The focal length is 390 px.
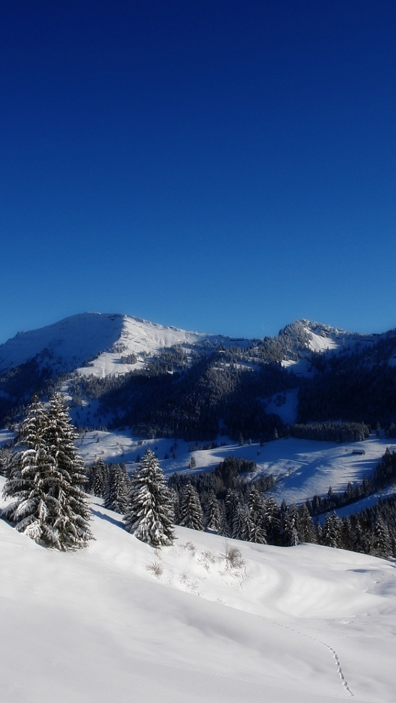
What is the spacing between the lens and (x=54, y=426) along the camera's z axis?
2480cm

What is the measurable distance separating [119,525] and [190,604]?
2075 cm

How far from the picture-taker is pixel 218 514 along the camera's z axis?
3068 inches

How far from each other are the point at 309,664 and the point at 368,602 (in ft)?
66.3

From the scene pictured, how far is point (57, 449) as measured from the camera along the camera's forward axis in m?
24.6

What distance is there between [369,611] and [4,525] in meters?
23.7

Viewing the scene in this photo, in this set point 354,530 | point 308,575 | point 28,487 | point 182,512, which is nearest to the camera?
point 28,487

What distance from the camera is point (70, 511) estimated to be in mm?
23797

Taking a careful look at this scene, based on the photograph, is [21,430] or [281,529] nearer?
[21,430]

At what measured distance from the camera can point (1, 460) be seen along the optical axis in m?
68.8

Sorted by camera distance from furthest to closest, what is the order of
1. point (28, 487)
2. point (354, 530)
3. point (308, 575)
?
point (354, 530)
point (308, 575)
point (28, 487)

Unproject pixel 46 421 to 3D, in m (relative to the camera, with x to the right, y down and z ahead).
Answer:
(-9.58, 4.45, 24.77)

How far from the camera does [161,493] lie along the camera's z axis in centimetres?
3416

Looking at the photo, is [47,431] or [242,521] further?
[242,521]

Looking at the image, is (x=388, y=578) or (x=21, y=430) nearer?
(x=21, y=430)

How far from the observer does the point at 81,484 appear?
2627cm

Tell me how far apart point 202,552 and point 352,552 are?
26.3m

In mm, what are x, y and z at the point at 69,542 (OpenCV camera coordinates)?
(-7609, 11313, 23172)

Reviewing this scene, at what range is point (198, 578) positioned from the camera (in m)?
26.4

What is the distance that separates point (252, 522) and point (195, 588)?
39.7m

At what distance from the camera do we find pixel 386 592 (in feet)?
99.1

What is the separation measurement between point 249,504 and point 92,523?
47.7m

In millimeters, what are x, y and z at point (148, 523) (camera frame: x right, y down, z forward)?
(-4014, 14012, 31906)
